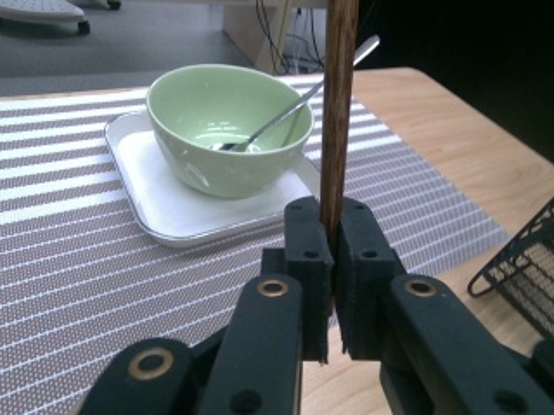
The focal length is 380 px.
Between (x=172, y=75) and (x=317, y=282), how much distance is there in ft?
0.851

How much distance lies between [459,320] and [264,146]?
0.277 meters

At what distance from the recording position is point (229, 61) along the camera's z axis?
1.731 m

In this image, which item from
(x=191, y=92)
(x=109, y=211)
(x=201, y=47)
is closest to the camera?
(x=109, y=211)

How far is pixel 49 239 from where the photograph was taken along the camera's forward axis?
24.6 centimetres

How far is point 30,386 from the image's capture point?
18.7cm

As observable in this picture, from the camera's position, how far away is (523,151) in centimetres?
45.8

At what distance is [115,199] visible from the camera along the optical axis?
0.919ft

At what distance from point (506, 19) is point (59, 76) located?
149.2cm

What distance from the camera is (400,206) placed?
1.102 ft

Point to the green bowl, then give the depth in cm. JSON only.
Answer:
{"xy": [229, 130], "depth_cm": 32.9}

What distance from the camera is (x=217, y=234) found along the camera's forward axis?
0.257 m

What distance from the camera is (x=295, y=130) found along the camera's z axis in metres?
0.307

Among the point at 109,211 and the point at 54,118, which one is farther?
the point at 54,118

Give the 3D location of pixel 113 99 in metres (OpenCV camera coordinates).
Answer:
(-0.158, -0.105, 0.366)

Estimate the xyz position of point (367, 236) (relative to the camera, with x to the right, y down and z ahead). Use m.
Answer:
(0.021, 0.007, 0.086)

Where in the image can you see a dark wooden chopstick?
[340,111]

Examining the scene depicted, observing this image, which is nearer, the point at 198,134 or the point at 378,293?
the point at 378,293

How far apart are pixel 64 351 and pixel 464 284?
272 mm
